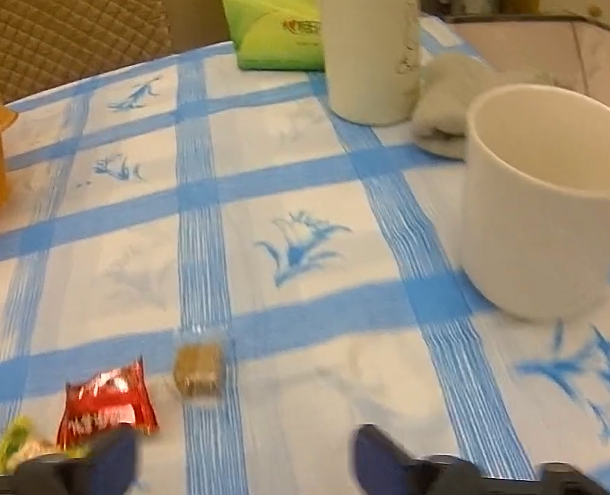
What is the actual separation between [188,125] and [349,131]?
0.408 feet

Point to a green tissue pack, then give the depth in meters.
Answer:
(274,24), 0.412 meters

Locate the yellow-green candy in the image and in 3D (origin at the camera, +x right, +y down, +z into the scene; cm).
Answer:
[19,443], at (-12.7, 8.6, 20.0)

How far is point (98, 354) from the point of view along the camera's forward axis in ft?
0.81

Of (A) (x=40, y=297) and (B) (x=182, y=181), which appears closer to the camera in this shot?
(A) (x=40, y=297)

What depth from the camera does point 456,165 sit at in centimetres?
32.5

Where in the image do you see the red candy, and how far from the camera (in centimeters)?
(103,409), 20.7 centimeters

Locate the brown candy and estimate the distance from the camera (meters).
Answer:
(199,370), 0.219 meters

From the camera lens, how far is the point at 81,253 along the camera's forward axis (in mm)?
303

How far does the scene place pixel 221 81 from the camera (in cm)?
44.4

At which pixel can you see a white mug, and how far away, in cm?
(553, 213), 18.4 cm

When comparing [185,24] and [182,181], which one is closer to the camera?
[182,181]

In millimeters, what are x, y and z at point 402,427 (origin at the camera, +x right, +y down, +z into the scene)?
(41, 72, 204)

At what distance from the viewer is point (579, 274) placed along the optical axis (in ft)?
0.67

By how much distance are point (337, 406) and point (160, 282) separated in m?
0.12

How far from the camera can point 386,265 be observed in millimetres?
270

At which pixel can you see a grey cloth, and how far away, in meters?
(446, 100), 0.330 meters

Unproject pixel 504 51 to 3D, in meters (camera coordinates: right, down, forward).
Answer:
(0.191, -0.187, 0.454)

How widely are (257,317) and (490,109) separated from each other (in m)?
0.15

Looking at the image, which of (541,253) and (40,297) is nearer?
(541,253)

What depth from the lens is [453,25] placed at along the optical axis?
0.51 m

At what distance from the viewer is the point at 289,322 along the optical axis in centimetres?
24.9

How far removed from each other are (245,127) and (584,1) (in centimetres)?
91.3
